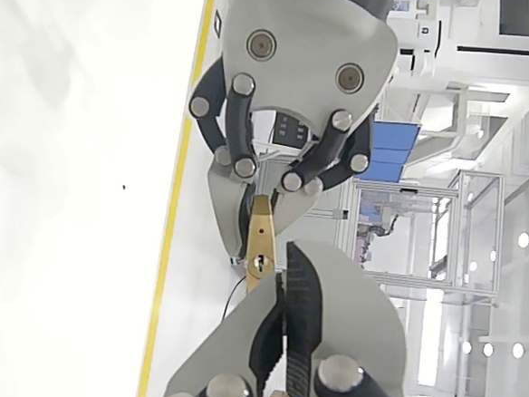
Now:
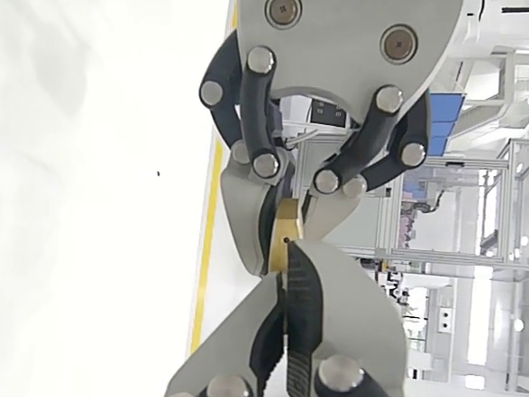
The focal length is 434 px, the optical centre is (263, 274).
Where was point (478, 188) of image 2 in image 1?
[431, 214]
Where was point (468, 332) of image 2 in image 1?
[419, 353]
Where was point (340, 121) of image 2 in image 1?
[300, 138]
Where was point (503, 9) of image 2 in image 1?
[458, 47]
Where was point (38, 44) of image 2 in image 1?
[28, 53]
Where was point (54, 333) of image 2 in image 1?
[26, 331]
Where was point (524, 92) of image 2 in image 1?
[475, 126]
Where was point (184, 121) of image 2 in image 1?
[158, 135]
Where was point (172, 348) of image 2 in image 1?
[137, 354]
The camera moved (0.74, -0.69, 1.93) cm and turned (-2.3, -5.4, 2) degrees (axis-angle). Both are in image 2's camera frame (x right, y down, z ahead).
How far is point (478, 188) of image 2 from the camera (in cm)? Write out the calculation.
Match in image 1: (431, 214)
Lens distortion: small
Without the rotation = (431, 214) rotated by (2.3, 5.4, -2) degrees = (479, 186)
Shift in y = 186 - 188 = -2 px, too small to triangulate
Estimated depth ~ 358.5 cm
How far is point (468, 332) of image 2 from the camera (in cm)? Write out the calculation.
Match in image 1: (419, 353)
Lens distortion: small
Without the rotation = (419, 353) rotated by (2.3, 5.4, -2) degrees = (468, 332)
Shift in x = 468 - 468 = 0 px, too small to triangulate
Estimated depth ~ 674.8 cm
